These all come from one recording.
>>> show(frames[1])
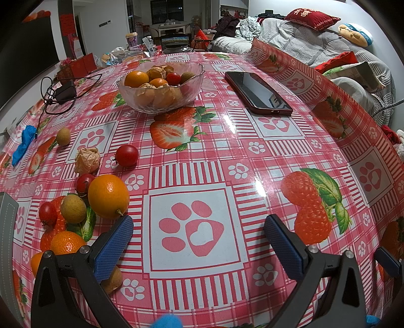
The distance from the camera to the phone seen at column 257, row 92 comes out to 21.7 cm.
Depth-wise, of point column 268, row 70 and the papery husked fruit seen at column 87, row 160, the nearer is the papery husked fruit seen at column 87, row 160.
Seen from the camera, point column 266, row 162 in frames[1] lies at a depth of 14.4 cm.
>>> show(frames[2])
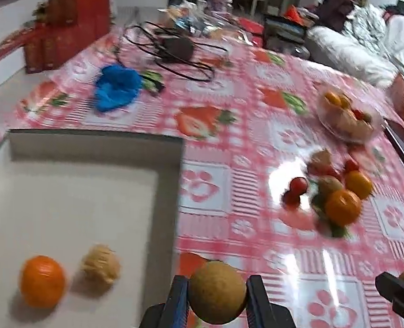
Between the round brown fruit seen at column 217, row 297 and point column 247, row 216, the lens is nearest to the round brown fruit seen at column 217, row 297.
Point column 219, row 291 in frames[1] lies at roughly 8.1 cm from the camera.
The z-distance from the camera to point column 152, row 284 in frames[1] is 8.3 cm.
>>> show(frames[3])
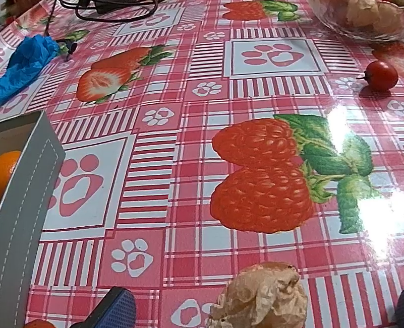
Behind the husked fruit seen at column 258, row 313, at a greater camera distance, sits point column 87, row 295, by 3.9 cm.
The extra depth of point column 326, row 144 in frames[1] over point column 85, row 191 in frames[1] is 5.4 cm.
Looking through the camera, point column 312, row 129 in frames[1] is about 18.0 cm away.
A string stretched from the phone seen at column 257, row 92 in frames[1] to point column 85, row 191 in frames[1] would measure 26.9 cm.
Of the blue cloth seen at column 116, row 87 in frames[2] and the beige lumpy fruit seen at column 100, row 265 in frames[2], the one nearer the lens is the beige lumpy fruit.
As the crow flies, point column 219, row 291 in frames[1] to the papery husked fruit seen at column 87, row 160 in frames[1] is 15.6 cm.
